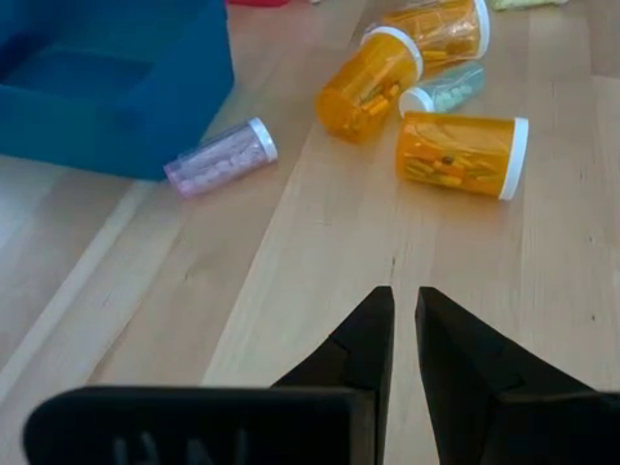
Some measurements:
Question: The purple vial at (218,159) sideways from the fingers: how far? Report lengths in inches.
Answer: Should be 3.8 in to the left.

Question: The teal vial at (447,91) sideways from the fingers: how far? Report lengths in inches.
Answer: Should be 1.7 in to the right.

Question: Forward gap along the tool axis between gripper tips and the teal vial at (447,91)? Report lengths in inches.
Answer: 7.6 in forward.

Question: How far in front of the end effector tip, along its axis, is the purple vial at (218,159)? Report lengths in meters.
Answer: Close to 0.147 m.

